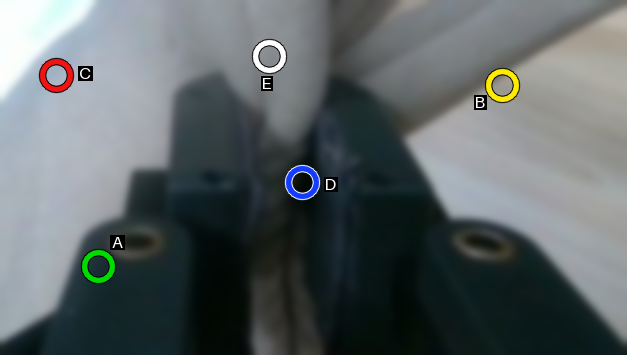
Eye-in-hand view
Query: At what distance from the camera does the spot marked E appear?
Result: 9.4 cm
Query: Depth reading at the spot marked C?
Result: 11.7 cm
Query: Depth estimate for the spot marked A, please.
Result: 6.3 cm
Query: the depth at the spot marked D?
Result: 9.7 cm
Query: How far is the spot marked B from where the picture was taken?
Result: 30.4 cm
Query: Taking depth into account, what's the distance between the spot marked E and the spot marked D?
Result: 1.8 cm
